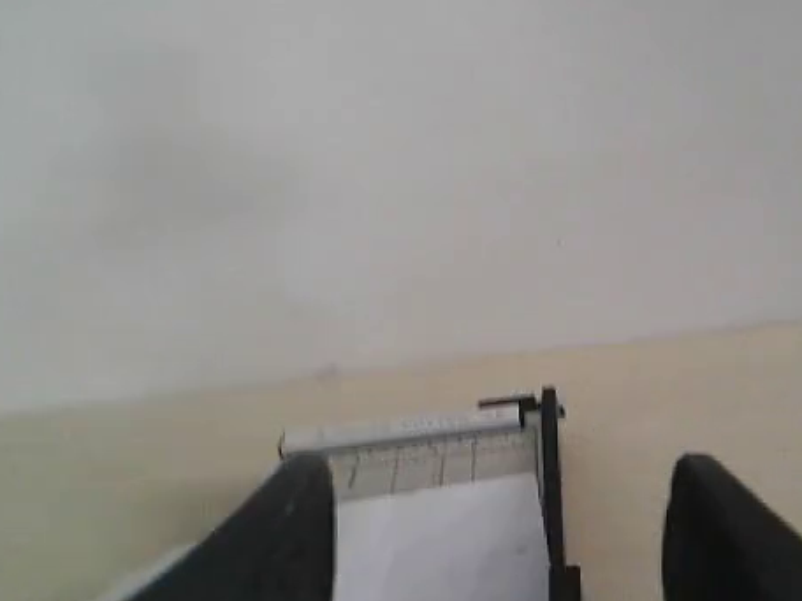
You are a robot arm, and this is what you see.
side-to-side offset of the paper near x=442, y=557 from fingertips Just about 2.9 centimetres to the left.
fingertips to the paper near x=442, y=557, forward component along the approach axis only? Still 29.5 centimetres.
